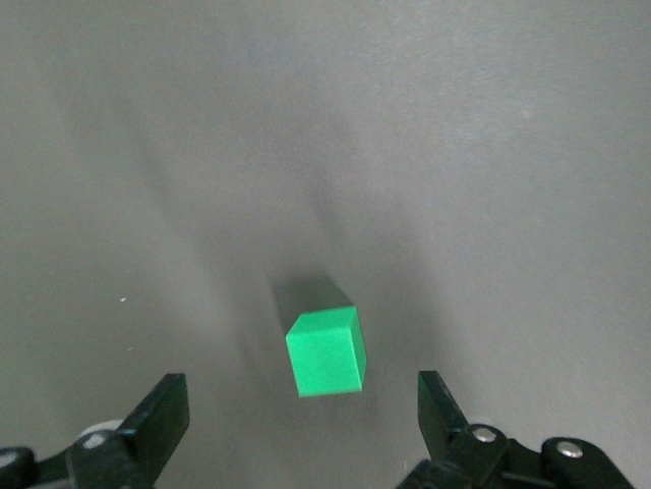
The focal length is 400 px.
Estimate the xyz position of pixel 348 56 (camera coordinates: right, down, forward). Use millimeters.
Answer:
(11, -103, 211)

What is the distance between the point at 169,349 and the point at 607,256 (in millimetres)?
264

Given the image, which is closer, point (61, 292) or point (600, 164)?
point (600, 164)

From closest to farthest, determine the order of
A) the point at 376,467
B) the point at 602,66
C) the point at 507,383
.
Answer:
the point at 602,66, the point at 507,383, the point at 376,467

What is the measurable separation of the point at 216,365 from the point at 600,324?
22.7 cm

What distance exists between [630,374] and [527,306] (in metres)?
0.07

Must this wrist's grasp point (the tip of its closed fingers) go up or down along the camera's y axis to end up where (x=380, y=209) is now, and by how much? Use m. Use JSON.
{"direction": "up", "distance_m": 0.084}

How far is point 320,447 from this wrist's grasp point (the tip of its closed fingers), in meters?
0.11

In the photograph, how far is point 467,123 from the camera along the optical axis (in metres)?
0.21

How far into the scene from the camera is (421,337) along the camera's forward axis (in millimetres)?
230

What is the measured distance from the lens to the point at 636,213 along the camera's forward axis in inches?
7.94

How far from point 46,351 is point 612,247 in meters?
0.36

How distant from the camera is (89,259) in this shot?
255 mm

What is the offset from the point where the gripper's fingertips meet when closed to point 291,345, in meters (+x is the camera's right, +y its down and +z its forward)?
(-0.009, -0.012, 0.040)

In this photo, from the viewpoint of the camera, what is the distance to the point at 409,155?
0.21m

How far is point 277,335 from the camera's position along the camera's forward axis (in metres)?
0.24

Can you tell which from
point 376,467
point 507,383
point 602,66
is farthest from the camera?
point 376,467

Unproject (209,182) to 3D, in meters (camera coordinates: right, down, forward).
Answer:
(-0.071, -0.039, 0.234)

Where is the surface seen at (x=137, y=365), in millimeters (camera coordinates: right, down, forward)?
(-128, 78, 262)

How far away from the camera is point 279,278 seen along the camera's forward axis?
0.24 m

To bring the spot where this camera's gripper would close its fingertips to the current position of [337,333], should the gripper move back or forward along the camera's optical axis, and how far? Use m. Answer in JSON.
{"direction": "forward", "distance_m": 0.036}

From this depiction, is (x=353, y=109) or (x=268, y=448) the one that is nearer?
(x=353, y=109)

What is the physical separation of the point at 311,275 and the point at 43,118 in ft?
0.64

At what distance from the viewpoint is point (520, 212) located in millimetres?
210

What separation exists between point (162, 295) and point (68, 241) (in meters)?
0.07

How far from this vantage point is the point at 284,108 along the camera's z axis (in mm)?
221

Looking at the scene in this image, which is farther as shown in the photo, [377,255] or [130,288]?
[130,288]
